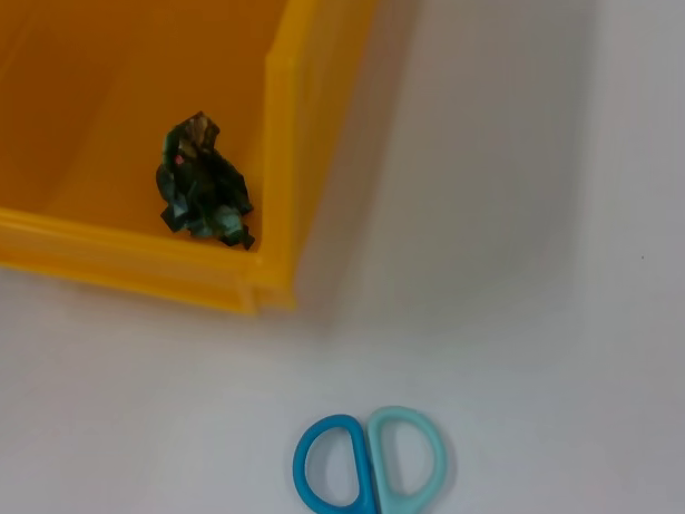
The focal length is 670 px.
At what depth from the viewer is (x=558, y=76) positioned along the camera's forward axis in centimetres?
31.2

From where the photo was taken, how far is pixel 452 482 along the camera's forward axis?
0.233 metres

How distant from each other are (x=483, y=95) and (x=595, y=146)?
0.179 ft

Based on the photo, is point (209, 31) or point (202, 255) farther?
point (209, 31)

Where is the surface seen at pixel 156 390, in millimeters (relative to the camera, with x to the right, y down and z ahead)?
(-70, 50, 256)

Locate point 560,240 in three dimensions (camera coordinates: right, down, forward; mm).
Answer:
(89, -7, 273)

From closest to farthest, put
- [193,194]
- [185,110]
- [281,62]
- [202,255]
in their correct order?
1. [281,62]
2. [202,255]
3. [193,194]
4. [185,110]

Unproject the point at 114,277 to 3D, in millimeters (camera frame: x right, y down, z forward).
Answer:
(-82, 7, 245)

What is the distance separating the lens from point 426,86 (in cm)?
31.5

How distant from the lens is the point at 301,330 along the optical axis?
26.3cm

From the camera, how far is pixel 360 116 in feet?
1.015

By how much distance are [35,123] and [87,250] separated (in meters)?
0.084

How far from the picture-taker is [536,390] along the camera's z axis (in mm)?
246

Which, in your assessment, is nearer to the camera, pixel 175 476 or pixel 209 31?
pixel 175 476

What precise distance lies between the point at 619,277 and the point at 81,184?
0.227m

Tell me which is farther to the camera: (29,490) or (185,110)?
(185,110)

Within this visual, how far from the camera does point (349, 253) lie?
27.7 centimetres

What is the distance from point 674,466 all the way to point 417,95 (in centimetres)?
18.5

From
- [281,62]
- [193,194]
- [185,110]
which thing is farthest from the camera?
[185,110]

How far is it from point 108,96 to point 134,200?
0.196ft

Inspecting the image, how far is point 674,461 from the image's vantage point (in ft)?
0.759

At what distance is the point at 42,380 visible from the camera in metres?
0.261

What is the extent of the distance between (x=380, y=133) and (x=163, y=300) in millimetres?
120
